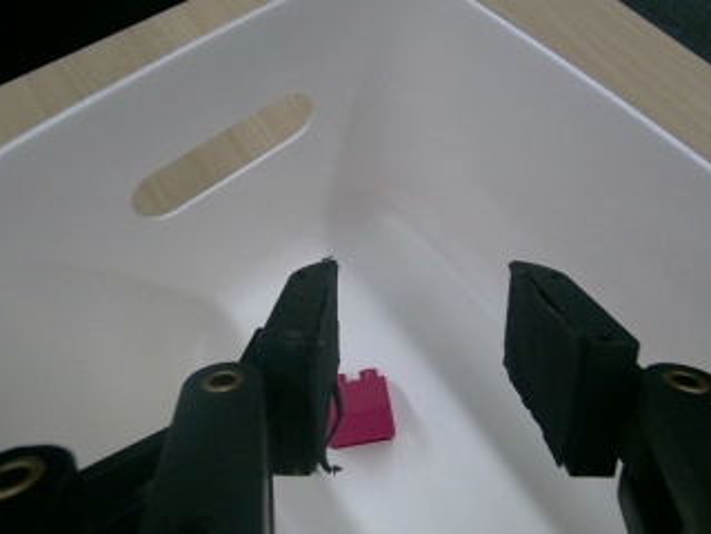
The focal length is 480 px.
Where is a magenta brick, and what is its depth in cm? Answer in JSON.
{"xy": [367, 408], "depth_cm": 22.3}
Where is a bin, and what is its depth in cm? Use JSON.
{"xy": [78, 301], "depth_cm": 17.6}
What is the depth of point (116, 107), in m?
0.153
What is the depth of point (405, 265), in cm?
27.8
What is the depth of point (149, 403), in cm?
19.8
